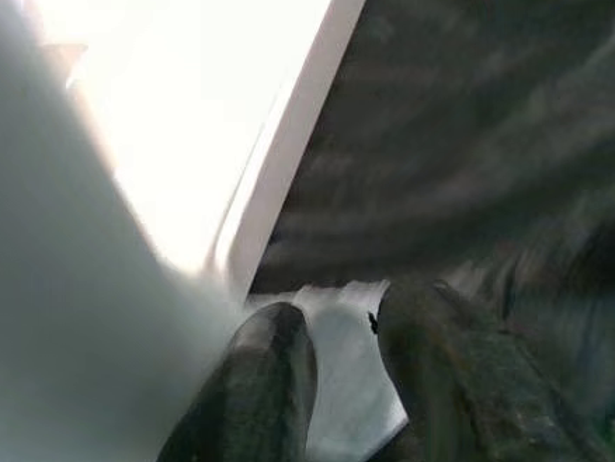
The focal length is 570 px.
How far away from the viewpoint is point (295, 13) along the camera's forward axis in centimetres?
21.5

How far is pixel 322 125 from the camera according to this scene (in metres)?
0.212

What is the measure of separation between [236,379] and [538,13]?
0.234 metres

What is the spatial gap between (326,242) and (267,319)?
0.327ft

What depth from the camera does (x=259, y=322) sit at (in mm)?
87

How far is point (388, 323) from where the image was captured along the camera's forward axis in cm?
9.6

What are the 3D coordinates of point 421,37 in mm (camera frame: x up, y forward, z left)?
(80, 237, -47)

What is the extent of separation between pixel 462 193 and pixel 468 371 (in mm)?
143

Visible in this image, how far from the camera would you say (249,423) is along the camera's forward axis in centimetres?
6.4

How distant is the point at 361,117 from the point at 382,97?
0.013 m

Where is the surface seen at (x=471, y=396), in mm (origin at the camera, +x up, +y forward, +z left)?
(-19, 64, -19)

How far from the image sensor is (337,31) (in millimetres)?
220

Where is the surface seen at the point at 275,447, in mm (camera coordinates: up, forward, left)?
(-24, 63, 4)

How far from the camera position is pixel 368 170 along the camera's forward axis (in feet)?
0.670

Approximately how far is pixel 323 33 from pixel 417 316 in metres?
0.152

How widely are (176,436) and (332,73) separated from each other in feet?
0.575

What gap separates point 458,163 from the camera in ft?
0.684

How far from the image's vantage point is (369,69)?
0.227 meters
